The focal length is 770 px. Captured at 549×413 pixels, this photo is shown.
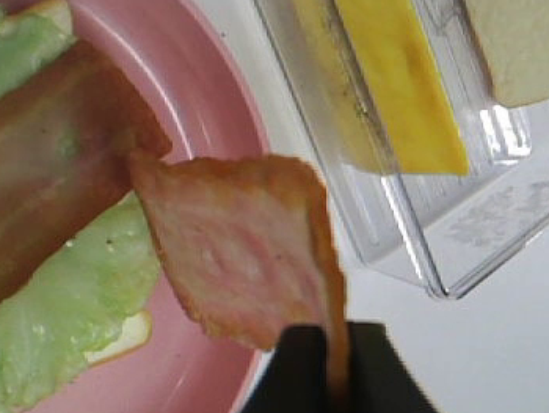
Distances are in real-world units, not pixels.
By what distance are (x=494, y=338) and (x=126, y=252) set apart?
8.05 inches

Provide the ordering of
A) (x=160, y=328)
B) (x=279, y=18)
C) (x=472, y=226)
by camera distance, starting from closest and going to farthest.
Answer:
(x=160, y=328) → (x=279, y=18) → (x=472, y=226)

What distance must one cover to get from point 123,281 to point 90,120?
0.049 meters

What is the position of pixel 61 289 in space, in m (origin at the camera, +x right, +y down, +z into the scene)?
(-0.060, 0.023, 0.226)

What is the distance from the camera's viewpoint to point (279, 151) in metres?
0.296

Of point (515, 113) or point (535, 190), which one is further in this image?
point (515, 113)

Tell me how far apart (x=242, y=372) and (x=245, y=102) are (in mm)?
88

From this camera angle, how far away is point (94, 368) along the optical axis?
0.256 meters

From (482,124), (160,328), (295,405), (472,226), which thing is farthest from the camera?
(482,124)

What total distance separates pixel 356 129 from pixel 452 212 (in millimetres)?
93

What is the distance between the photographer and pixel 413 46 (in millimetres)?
229

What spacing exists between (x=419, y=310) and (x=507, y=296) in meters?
0.058

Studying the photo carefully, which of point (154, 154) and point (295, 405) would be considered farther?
point (154, 154)

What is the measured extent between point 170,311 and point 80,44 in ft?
0.305

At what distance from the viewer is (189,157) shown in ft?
0.868

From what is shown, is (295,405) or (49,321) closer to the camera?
(295,405)

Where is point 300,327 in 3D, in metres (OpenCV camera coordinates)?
(0.004, 0.018, 0.116)

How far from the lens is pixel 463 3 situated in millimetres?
343

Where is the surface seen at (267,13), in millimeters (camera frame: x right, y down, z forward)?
(-3, -73, 291)

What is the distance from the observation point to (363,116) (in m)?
0.262

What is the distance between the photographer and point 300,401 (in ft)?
0.306

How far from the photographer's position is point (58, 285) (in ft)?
0.741

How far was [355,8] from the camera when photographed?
0.794 ft
